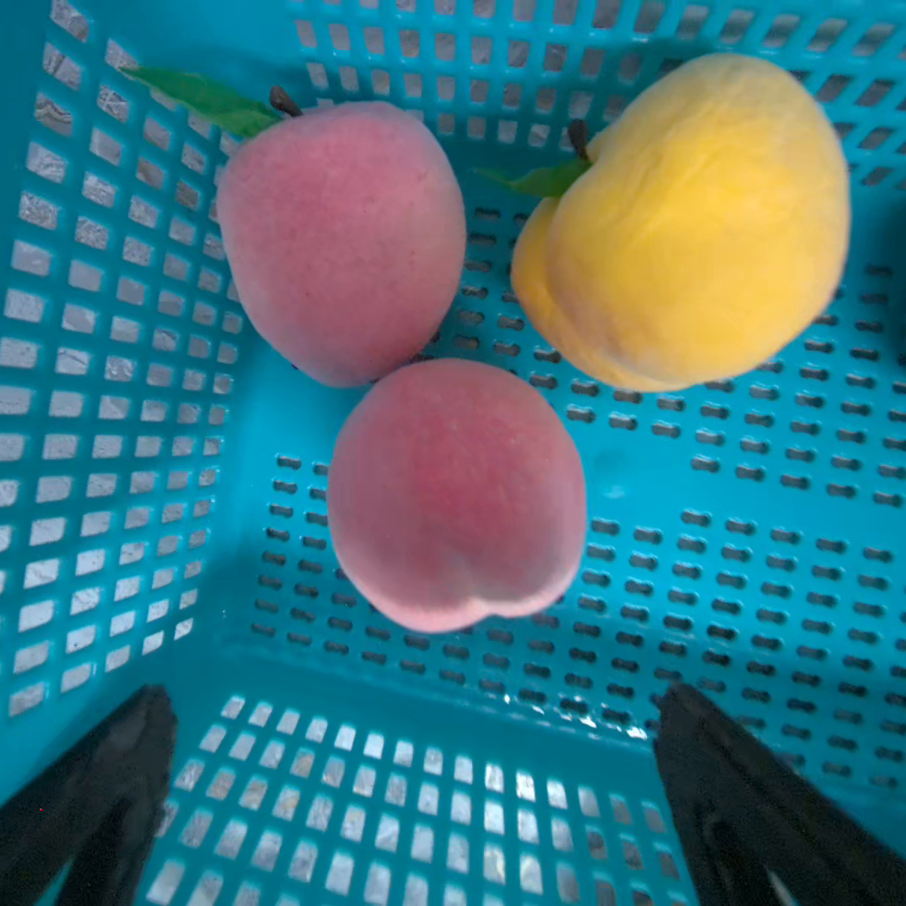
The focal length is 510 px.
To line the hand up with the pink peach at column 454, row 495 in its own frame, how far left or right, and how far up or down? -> 0.008 m right, 0.023 m up
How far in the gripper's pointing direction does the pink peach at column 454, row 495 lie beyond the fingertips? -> ~0.035 m
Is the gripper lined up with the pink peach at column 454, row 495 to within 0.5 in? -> No
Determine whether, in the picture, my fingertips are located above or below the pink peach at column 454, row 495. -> Below
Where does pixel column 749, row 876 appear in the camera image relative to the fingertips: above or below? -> Below
